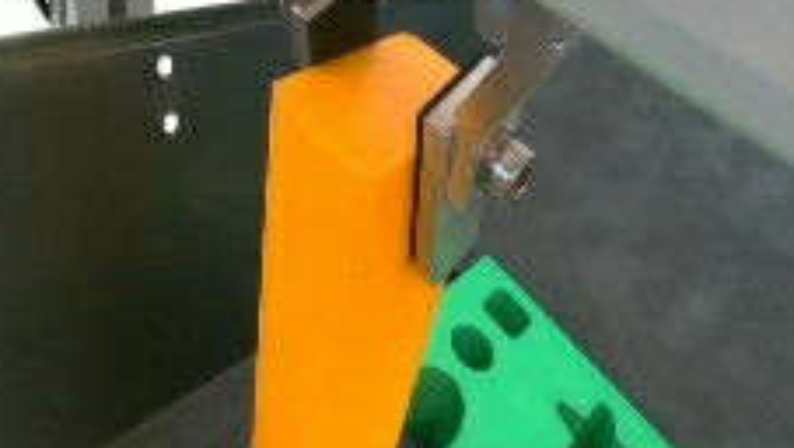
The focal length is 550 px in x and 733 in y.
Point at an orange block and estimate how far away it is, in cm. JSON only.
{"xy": [348, 313], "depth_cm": 12.8}
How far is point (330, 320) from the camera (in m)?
0.131
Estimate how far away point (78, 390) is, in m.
0.258
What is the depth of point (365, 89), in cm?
12.2
